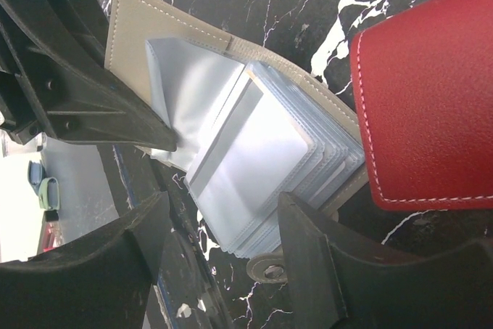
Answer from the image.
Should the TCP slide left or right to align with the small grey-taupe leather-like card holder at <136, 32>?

Left!

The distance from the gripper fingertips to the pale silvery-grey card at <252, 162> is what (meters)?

My estimate: 0.024 meters.

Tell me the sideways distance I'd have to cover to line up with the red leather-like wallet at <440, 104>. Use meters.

That's 0.066 meters to the right.

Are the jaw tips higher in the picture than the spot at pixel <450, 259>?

Yes.

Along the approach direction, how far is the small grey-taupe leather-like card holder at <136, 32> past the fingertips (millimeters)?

Around 66 millimeters forward.

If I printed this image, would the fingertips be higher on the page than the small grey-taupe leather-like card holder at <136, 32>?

No.

